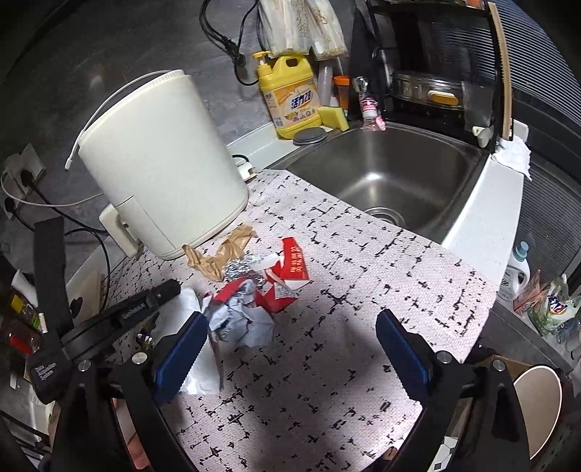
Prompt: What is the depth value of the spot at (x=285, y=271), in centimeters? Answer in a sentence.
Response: In this image, the depth of the spot at (x=285, y=271) is roughly 24.6 centimeters.

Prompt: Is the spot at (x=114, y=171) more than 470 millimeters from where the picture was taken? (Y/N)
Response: N.

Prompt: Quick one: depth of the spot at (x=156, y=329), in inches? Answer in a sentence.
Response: The distance from the camera to the spot at (x=156, y=329) is 8.1 inches.

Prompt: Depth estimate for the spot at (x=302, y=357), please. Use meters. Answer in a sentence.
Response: The spot at (x=302, y=357) appears at a camera distance of 0.190 meters.

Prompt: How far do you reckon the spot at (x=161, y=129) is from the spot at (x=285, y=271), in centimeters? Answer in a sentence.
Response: The distance of the spot at (x=161, y=129) from the spot at (x=285, y=271) is about 23.1 centimeters.

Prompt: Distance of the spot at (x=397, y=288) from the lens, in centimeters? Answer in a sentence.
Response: From the lens, the spot at (x=397, y=288) is about 19.9 centimeters away.

